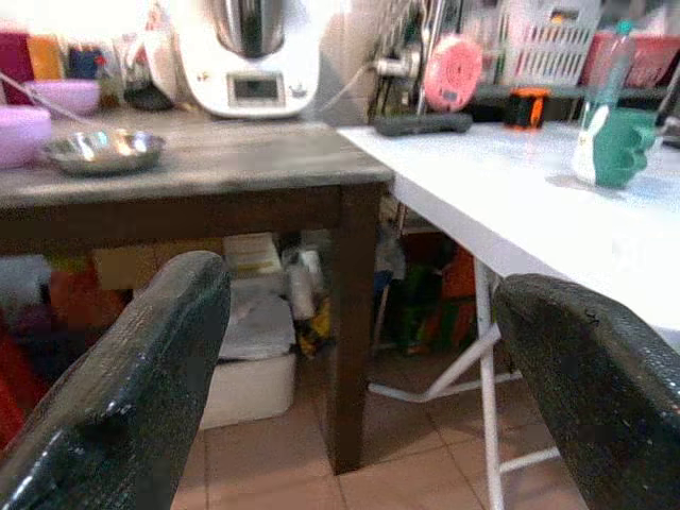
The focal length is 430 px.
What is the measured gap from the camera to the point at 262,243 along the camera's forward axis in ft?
3.90

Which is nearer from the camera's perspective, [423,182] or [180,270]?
[180,270]

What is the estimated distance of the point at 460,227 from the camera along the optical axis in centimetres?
48.8

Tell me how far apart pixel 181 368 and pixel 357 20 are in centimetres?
129.6

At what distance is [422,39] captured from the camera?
0.92 metres

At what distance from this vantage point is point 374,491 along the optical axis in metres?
0.93

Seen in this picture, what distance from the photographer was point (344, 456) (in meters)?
0.94

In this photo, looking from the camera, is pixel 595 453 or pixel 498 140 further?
pixel 498 140

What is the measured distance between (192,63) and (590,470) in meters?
0.98

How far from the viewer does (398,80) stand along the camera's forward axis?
102.4 cm

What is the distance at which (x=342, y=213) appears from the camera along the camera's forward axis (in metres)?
0.65

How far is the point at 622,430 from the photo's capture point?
0.06m

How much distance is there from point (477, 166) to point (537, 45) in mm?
523

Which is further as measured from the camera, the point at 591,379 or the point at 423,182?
the point at 423,182

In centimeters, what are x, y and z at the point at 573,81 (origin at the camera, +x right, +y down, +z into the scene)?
(55.2, -41.3, 102.9)

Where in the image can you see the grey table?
(214, 159)

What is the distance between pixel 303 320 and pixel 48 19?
3.058 ft

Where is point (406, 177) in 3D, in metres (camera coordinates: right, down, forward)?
(0.086, -0.103, 0.594)
